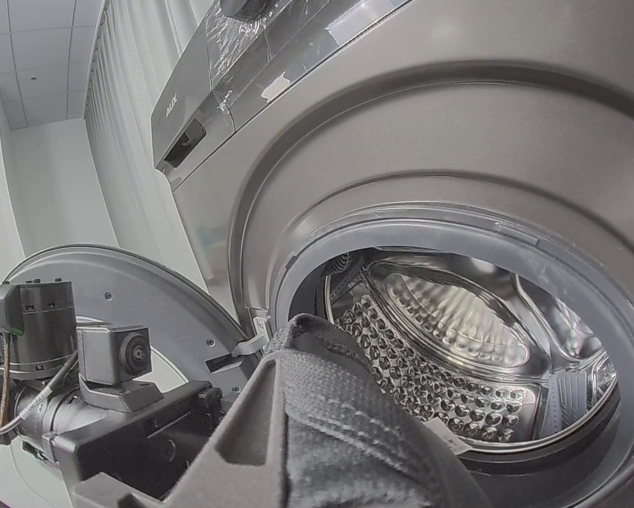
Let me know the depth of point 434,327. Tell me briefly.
From the lens, point 434,327 is about 531 millimeters away.

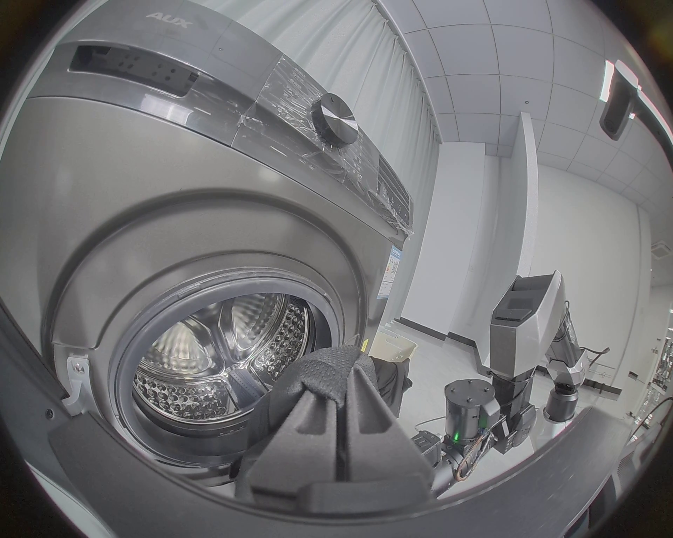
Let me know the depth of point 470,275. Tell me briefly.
From the lens, point 470,275 is about 2086 millimeters away.

